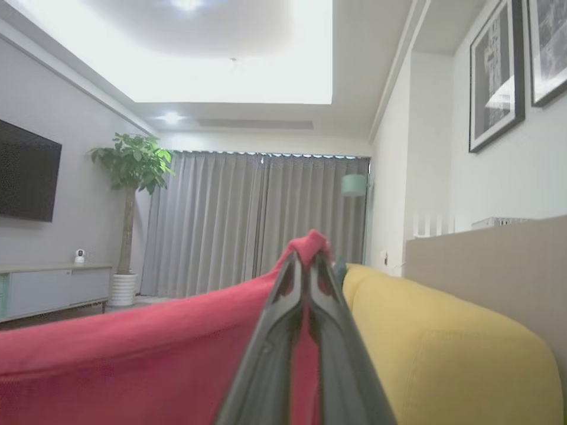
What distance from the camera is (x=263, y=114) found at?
12.267 ft

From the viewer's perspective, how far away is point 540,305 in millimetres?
544

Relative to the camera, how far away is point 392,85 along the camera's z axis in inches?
100.52

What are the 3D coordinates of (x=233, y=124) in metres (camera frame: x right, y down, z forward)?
(-0.664, -1.182, 4.086)

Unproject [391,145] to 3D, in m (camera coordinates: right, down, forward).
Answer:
(0.931, -0.573, 2.485)

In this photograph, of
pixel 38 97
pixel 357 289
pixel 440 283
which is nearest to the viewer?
pixel 440 283

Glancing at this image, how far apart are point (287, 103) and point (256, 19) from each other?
1128mm

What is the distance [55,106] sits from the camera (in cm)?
282.1

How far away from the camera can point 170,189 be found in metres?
4.285

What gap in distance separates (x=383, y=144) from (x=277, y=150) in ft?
5.230

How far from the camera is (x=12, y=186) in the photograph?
7.795 feet

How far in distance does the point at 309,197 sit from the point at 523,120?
114.31 inches

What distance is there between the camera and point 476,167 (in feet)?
4.839

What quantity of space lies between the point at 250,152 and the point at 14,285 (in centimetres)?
286.7

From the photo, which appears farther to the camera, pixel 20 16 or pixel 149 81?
pixel 149 81

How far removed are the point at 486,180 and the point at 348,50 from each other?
5.391 ft

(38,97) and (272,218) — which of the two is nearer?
(38,97)

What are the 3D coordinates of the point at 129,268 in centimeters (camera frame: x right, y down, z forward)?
(-183.3, 67.0, 353.3)

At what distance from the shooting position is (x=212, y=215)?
412.4cm

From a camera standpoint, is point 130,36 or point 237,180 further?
point 237,180

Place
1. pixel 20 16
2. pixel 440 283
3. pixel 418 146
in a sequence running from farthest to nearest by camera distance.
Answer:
pixel 20 16 > pixel 418 146 > pixel 440 283

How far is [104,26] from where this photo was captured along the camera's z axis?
2.576m

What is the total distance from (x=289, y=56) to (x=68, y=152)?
90.75 inches
